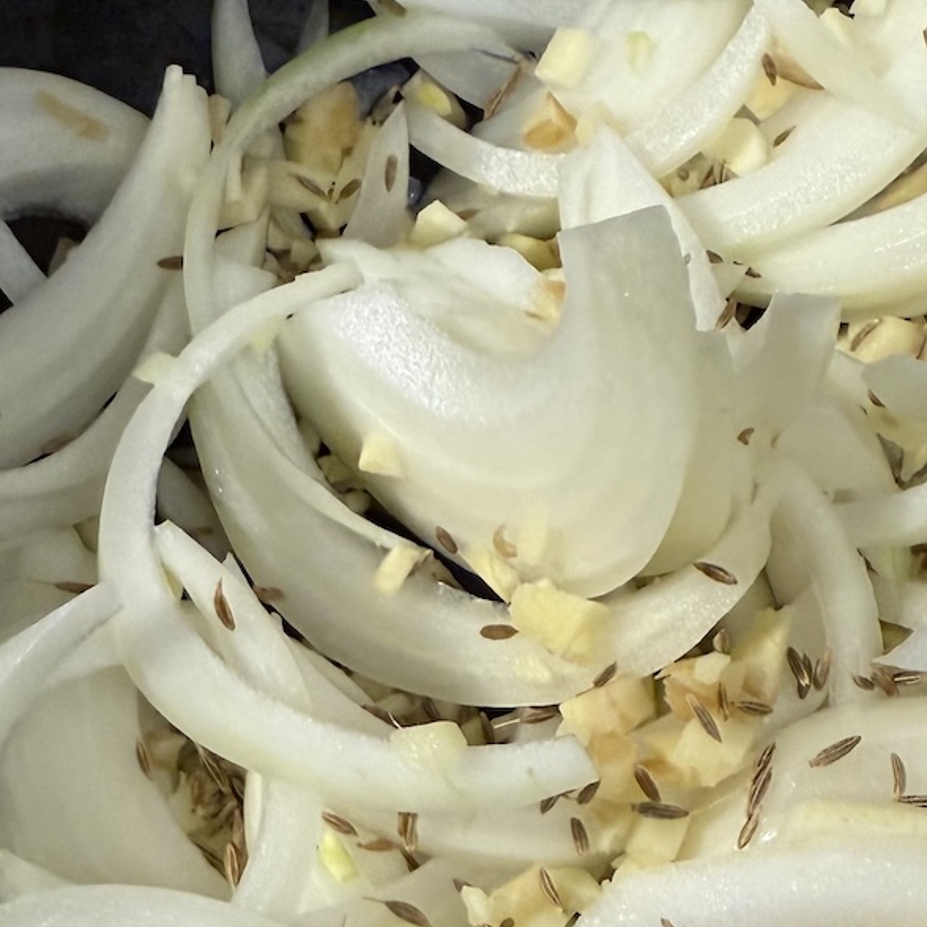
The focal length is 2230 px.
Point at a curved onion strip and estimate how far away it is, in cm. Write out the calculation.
Position in the image: (216, 685)
Opposite edges: (130, 424), (401, 807)
Apparent size = sqrt((401 - 130)^2 + (807 - 424)^2) = 469 px
Actual size: about 4.5 cm
Depth = focal length * actual size / apparent size = 2230 * 4.5 / 469 = 21.4 cm
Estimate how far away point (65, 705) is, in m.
0.218
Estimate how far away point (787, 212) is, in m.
0.232
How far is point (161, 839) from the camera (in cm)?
21.8
